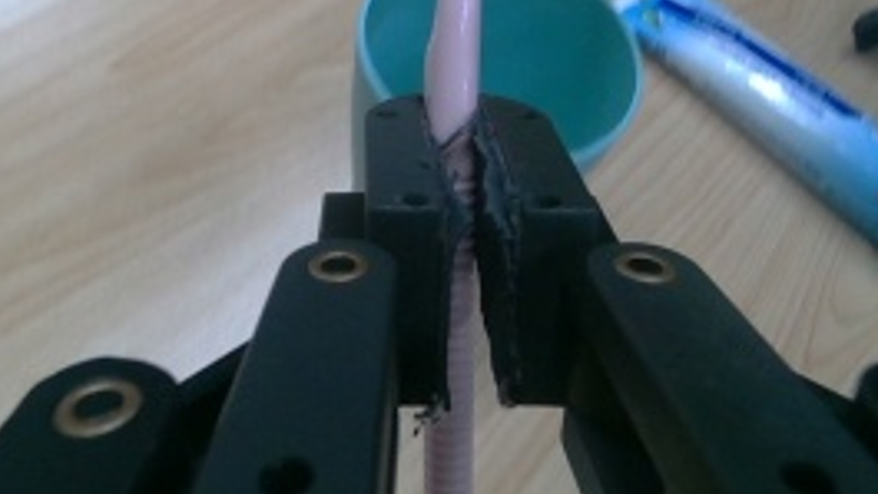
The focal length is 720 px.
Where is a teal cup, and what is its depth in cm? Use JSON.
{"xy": [561, 61], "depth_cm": 25.2}
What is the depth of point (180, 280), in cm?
26.5
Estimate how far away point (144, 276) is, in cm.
26.3
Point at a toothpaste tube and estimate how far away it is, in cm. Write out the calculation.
Location: (876, 177)
Edges: (801, 176), (853, 108)
Span in the image = √((853 − 801)² + (176 − 108)²) = 86 px
True span ≈ 3.6 cm
Distance = focal length × true span / span in the image = 720 × 3.6 / 86 = 30.1 cm
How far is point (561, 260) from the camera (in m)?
0.082
